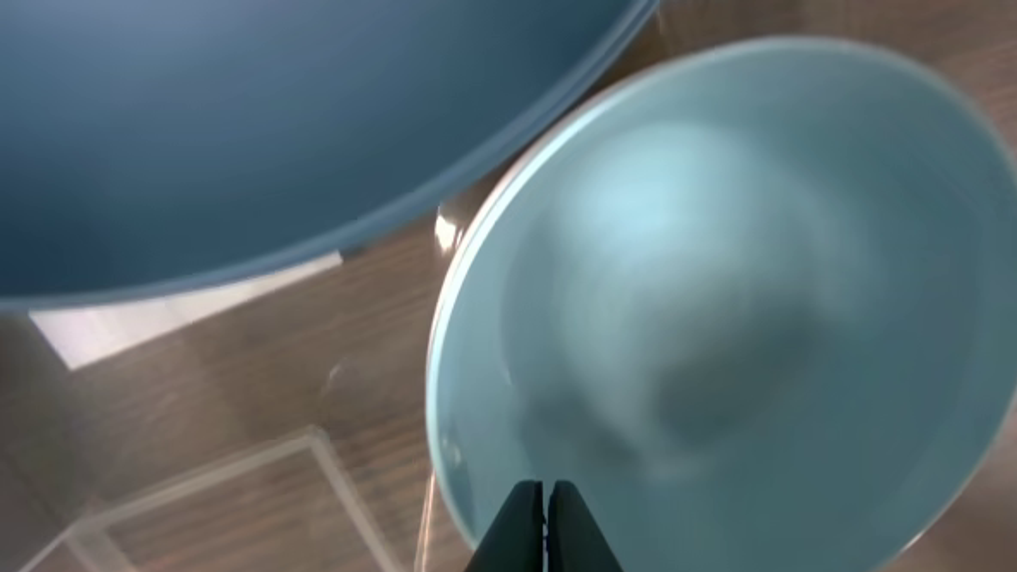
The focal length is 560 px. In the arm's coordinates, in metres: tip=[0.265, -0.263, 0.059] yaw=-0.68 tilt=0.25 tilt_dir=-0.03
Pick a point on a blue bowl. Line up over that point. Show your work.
Blue bowl: at (739, 303)
Where the gripper would land: (508, 380)
Gap right in the image ≈ 0.067 m
Gap up in the image ≈ 0.016 m
Image right, in the arm's axes = (cos(yaw), sin(yaw)) = (cos(-0.68), sin(-0.68)) = (0.778, -0.629)
Image up, in the arm's axes = (-sin(yaw), cos(yaw)) = (0.629, 0.778)
Move = gap right × image right + gap up × image up = 0.067 × (0.778, -0.629) + 0.016 × (0.629, 0.778) = (0.062, -0.030) m
Target = tip + move = (0.265, -0.263) + (0.062, -0.030) = (0.327, -0.293) m
Distance to move = √(0.062² + (-0.030)²) = 0.069 m
Lined up to begin with (within 0.02 m)? 0.069 ≥ 0.02, so no
